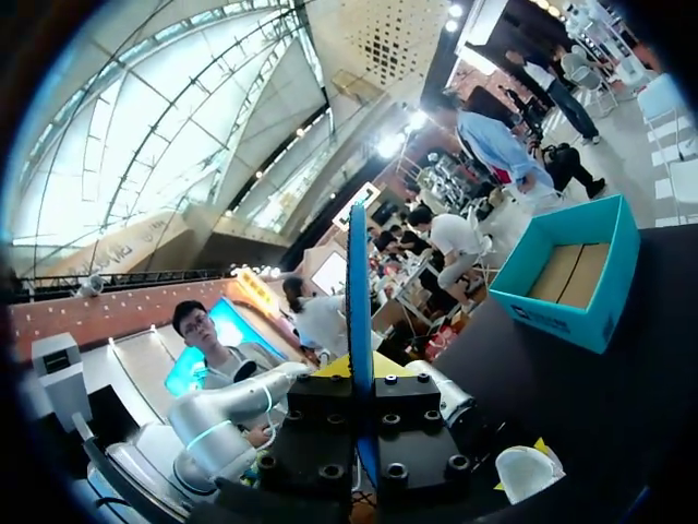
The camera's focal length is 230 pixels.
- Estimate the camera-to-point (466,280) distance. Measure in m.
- Roughly 2.64 m from the viewpoint.
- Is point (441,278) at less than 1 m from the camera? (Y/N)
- N
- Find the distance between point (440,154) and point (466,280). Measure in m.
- They're about 3.23 m apart.
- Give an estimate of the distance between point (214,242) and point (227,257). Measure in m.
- I get 0.74 m.
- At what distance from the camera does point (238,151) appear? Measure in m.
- I'd say 4.16 m.
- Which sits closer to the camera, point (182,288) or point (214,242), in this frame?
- Point (182,288), it seems.
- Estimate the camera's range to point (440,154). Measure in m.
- Depth: 4.43 m.
